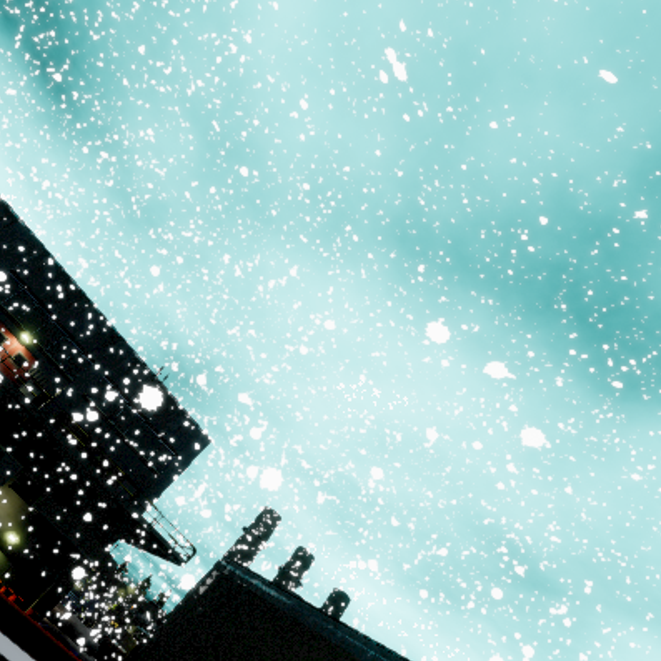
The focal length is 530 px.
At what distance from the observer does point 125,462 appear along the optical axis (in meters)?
32.3

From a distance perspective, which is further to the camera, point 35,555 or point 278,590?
point 35,555

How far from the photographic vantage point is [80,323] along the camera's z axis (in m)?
32.3

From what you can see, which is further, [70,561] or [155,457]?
[155,457]

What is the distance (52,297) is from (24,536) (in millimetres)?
13890

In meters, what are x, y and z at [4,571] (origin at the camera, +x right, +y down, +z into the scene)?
(-17.82, 13.25, 27.23)

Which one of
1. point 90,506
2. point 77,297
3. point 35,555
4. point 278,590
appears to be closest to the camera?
point 278,590

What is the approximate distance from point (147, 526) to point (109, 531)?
325cm

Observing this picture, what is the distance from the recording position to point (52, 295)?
31.6m

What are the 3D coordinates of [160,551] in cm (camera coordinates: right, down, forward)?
(-1084, 1419, 3226)

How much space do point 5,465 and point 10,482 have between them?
8397mm

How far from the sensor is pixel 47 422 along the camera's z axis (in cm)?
2720

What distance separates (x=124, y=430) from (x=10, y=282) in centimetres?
1088

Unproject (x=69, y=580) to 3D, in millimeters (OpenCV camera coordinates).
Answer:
(-15041, 14431, 28789)

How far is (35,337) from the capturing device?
30658 mm

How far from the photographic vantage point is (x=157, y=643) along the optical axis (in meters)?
6.84

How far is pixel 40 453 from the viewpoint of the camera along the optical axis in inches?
1158

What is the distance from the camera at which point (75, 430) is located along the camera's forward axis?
30.9 m

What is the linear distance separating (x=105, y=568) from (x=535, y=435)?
32679mm

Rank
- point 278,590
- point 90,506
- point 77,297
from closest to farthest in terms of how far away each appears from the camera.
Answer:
point 278,590 → point 90,506 → point 77,297

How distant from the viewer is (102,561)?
29.2 metres

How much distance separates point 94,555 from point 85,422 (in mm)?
7771
